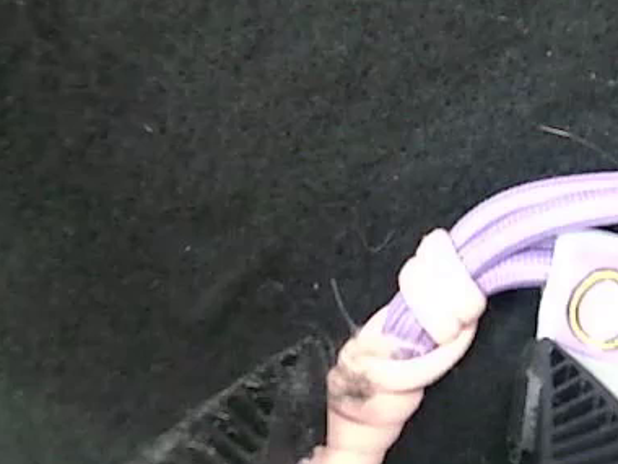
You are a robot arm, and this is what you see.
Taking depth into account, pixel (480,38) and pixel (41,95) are 8.1 cm apart.
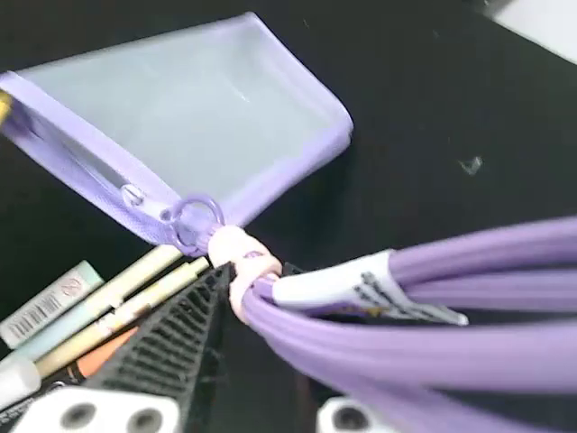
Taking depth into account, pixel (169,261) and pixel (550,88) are 39.9 cm apart.
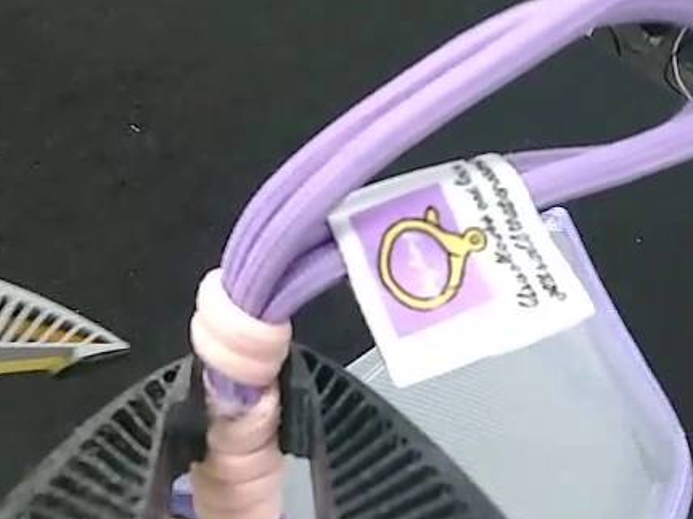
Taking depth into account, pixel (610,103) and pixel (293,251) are 36.1 cm apart.
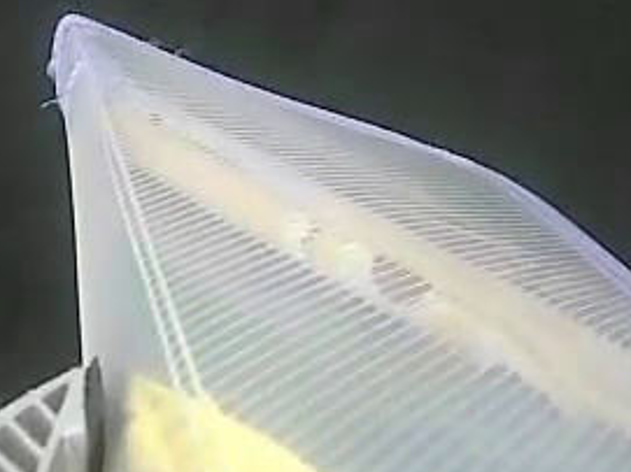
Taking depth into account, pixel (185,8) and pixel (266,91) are 3.2 cm apart.
